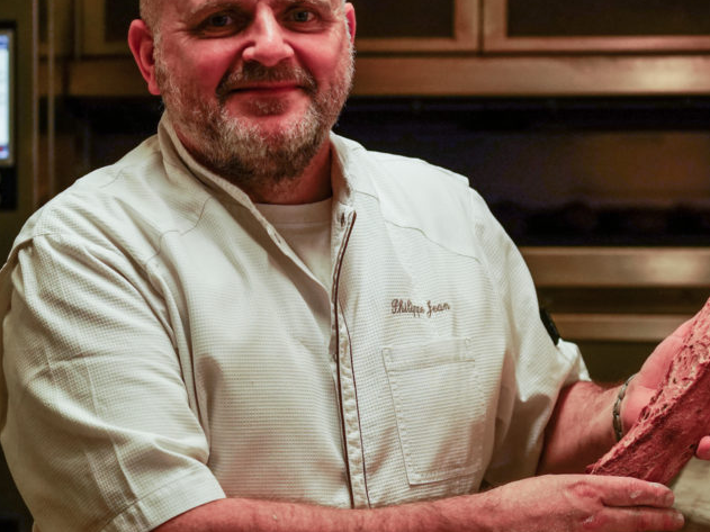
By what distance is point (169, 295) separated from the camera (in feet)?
3.70

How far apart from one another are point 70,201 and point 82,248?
0.32 ft

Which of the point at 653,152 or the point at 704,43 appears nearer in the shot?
the point at 704,43

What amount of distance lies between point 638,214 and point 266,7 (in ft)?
5.34

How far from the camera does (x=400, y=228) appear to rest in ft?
4.39

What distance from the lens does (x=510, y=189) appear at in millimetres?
2690

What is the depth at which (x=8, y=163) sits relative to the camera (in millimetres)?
2127

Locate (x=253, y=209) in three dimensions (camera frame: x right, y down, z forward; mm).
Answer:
(-118, -66, 1195)

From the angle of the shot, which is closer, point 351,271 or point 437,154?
point 351,271

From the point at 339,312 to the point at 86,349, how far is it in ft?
0.97

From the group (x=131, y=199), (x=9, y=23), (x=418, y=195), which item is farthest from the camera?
(x=9, y=23)

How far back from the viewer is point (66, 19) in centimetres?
234

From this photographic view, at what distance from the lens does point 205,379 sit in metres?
1.14

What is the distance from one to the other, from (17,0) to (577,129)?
137cm

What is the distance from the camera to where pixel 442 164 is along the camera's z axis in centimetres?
270

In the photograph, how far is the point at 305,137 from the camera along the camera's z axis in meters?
1.20

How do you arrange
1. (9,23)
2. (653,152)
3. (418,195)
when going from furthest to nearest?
1. (653,152)
2. (9,23)
3. (418,195)

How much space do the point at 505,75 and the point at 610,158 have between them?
21.8 inches

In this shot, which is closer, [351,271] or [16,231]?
[351,271]

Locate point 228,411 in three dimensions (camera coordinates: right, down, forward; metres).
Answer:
(-0.14, 0.16, 1.13)

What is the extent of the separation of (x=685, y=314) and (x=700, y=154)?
1.90ft

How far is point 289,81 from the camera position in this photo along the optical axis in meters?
1.19

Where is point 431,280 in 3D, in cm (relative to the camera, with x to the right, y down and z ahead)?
(10, 2, 131)
